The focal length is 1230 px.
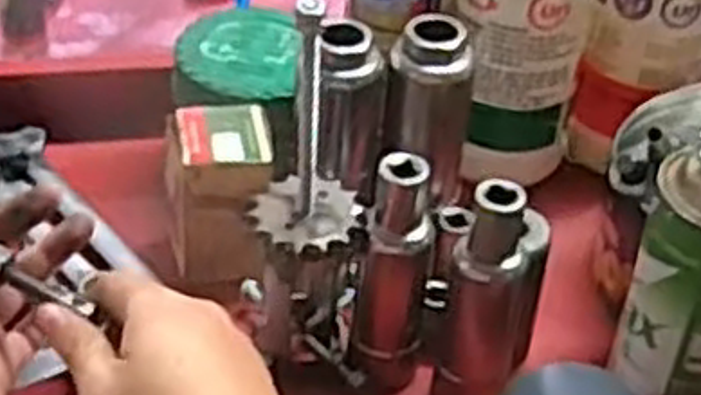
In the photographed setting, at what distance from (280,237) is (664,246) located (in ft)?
0.604

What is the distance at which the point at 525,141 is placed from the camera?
811 mm

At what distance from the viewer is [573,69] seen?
30.43 inches

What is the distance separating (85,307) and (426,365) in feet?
0.648

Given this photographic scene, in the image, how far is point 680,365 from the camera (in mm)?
604

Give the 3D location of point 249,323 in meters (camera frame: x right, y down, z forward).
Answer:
(-0.059, 0.074, 0.717)

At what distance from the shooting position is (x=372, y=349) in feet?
2.183

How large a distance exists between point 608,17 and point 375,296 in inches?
9.97

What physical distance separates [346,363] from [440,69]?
0.561ft

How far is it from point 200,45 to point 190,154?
0.097 meters

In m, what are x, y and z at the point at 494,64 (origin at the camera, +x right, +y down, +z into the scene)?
(0.088, -0.081, 0.765)

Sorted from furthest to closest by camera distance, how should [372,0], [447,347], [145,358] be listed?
[372,0] → [447,347] → [145,358]

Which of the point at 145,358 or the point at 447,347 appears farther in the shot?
the point at 447,347

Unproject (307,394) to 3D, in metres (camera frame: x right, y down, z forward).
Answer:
(-0.024, 0.110, 0.688)

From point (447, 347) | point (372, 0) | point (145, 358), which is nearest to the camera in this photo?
point (145, 358)

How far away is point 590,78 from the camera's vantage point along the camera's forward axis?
0.819m

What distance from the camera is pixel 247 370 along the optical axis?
1.761 ft

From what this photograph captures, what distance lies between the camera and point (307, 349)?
2.244 ft

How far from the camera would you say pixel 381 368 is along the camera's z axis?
68.0 centimetres

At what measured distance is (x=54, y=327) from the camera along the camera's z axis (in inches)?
22.10

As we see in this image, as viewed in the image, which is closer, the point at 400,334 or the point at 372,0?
the point at 400,334

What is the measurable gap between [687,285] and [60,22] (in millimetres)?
1523
